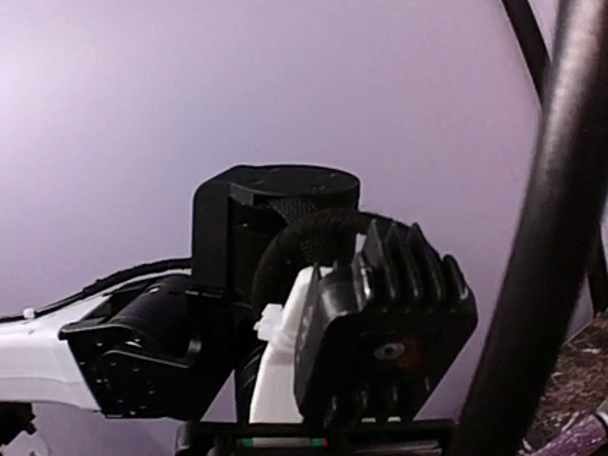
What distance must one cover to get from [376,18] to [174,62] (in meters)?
0.27

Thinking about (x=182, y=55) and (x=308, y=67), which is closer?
(x=182, y=55)

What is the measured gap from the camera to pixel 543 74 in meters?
0.68

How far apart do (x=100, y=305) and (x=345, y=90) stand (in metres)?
0.44

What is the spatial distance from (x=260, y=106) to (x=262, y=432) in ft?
1.57

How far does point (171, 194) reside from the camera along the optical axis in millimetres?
557

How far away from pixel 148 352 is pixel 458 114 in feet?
1.87

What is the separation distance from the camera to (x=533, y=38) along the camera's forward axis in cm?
66.8

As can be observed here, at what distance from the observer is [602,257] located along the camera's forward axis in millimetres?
734

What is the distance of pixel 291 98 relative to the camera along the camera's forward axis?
0.59 metres

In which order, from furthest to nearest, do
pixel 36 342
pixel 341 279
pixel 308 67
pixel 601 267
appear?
pixel 601 267 > pixel 308 67 > pixel 36 342 > pixel 341 279

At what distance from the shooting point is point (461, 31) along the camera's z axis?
0.66 m

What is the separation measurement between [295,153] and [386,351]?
505mm

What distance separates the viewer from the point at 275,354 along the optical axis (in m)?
0.14

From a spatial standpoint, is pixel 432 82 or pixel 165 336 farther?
pixel 432 82

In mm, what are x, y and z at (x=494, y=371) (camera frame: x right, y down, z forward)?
(25, 19, 60)

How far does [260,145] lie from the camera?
58.3 centimetres

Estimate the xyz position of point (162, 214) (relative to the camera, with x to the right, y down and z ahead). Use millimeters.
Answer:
(-163, -17, 555)

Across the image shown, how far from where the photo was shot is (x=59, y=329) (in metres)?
0.24

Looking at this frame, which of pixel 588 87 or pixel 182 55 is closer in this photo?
pixel 588 87

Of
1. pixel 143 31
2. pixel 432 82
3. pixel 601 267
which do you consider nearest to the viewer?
pixel 143 31

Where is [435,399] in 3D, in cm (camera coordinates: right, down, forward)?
(19.4, 25.0, 68.1)

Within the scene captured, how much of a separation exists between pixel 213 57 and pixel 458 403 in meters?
0.60
